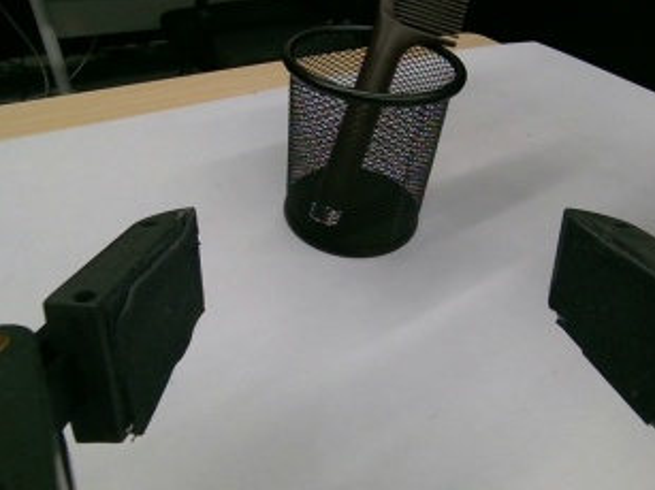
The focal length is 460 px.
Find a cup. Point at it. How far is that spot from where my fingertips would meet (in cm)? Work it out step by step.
Where the fingertips would meet: pixel (389, 242), depth ≈ 11.2 cm
Cup: pixel (372, 139), depth ≈ 21.4 cm
Forward = object depth - fingertip depth = 21.4 - 11.2 = 10.2 cm
Right of the fingertips ≈ 0.1 cm
Down from the fingertips ≈ -4.6 cm
Distance = sqrt(forward^2 + right^2 + down^2) = sqrt(10.2^2 + 0.1^2 + (-4.6)^2) = 11.2 cm
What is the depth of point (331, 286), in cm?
24.5
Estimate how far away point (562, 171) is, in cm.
35.5
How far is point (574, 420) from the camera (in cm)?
20.1
